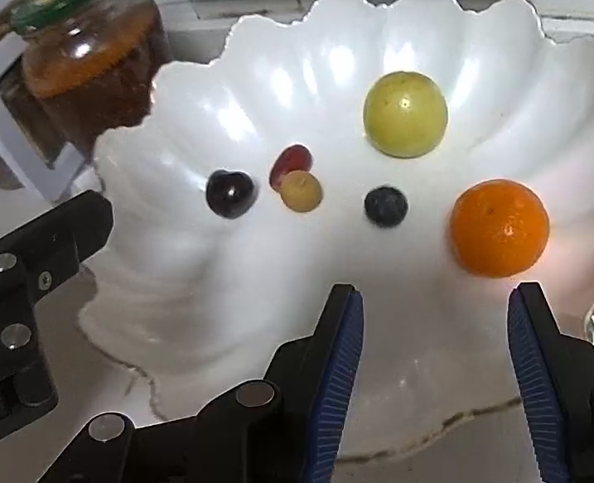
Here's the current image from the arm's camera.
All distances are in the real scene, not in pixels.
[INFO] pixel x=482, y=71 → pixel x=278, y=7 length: 17.3 cm
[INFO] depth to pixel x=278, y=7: 36.5 cm
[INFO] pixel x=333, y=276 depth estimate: 25.7 cm
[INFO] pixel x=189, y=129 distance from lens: 30.9 cm
